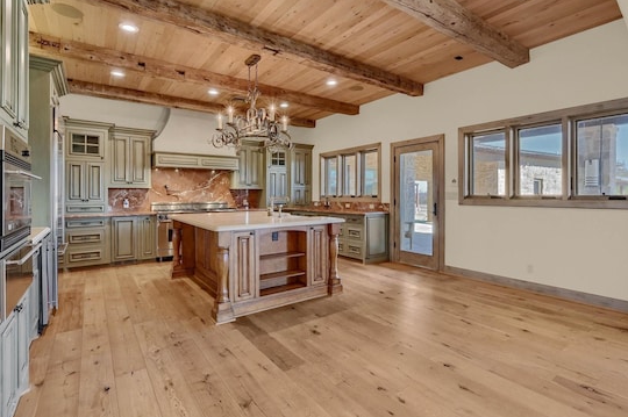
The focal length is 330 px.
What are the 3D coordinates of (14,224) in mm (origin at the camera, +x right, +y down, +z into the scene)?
(-1433, 76, 1586)

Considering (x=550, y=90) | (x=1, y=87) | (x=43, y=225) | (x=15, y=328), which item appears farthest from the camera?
(x=550, y=90)

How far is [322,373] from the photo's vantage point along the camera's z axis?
7.30ft

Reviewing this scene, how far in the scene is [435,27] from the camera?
9.50 feet

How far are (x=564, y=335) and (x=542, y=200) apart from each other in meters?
1.69

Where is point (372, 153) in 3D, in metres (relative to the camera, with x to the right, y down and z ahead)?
(1.12, -1.05, 6.27)

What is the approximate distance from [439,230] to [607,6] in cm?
308

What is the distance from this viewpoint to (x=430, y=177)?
5158 mm

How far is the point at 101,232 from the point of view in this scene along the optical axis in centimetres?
520

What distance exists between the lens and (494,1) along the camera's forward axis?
2.88 m

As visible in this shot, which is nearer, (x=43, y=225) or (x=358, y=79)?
(x=43, y=225)

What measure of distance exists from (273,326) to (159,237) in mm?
3498

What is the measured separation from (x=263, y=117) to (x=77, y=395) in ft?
8.94

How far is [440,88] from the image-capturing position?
4.90 meters

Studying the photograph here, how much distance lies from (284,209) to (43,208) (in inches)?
192

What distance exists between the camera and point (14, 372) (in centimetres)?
177

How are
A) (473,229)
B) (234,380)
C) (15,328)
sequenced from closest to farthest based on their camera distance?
(15,328), (234,380), (473,229)

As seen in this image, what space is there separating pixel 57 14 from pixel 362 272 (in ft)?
15.1

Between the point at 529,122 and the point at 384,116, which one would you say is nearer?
the point at 529,122

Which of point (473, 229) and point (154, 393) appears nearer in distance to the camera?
point (154, 393)

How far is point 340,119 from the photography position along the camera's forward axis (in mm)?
6894

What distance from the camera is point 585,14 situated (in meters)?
3.09

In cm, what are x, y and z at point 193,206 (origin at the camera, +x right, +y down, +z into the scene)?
(-231, -5, 635)
